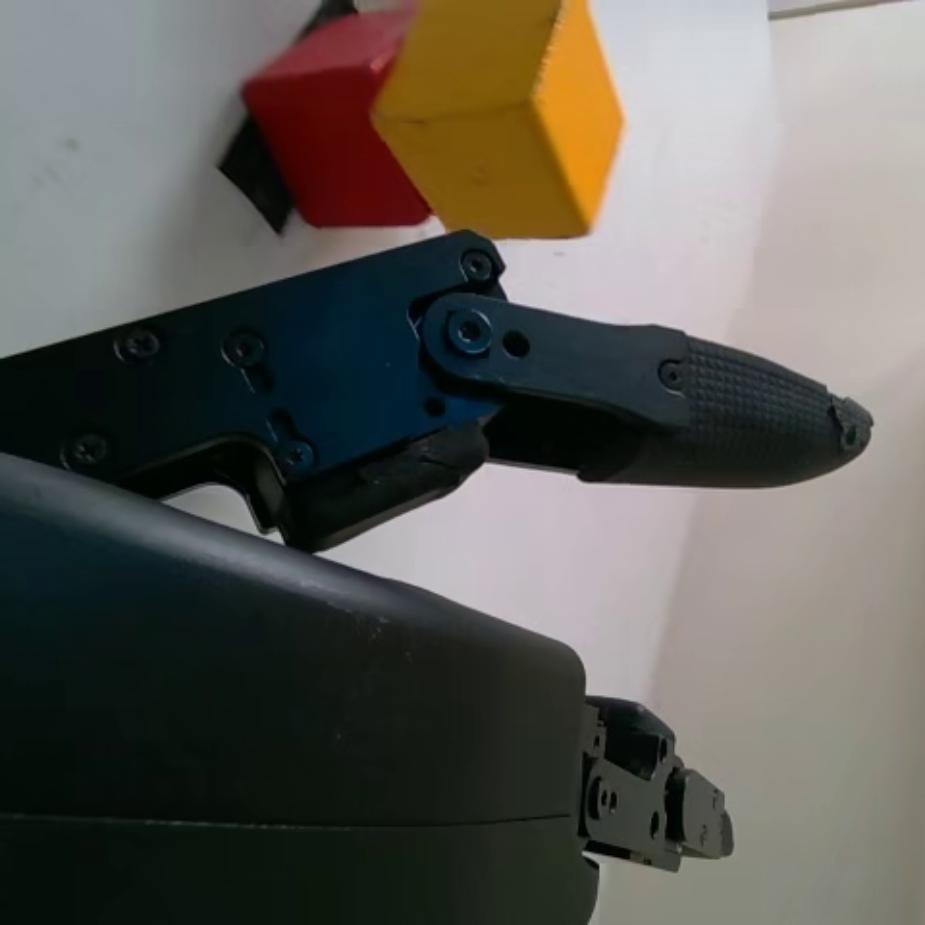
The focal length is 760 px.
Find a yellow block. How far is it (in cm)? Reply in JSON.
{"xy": [496, 106], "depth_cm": 18.1}
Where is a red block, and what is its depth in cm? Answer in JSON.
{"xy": [311, 97], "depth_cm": 21.4}
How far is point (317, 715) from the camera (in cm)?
6.4
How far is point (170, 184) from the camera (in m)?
0.205
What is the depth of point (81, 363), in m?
0.075
